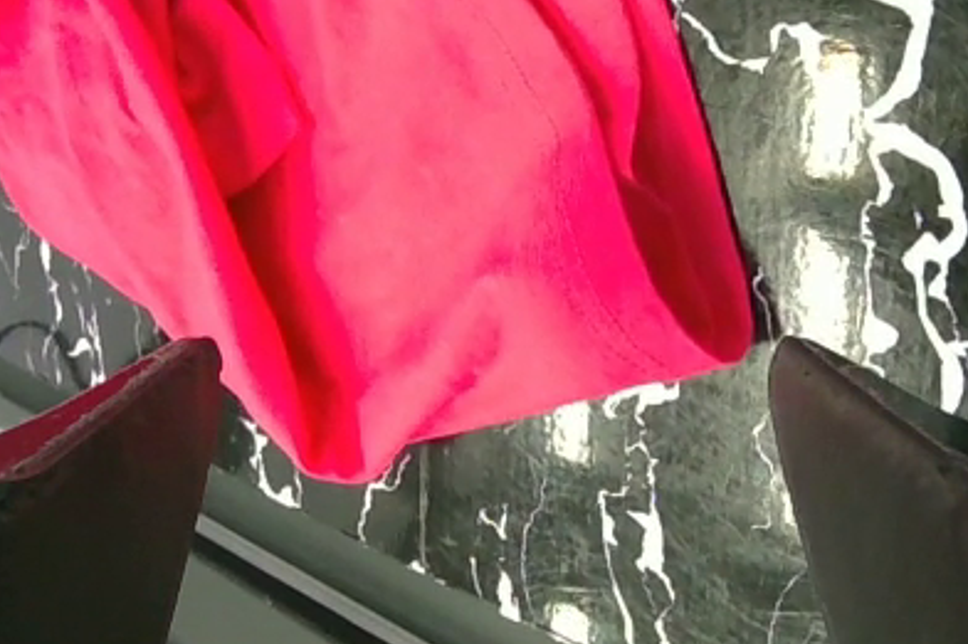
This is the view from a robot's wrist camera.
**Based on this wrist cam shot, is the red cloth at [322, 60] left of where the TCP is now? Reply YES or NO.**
YES

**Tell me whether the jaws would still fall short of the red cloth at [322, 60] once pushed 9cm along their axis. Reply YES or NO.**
YES

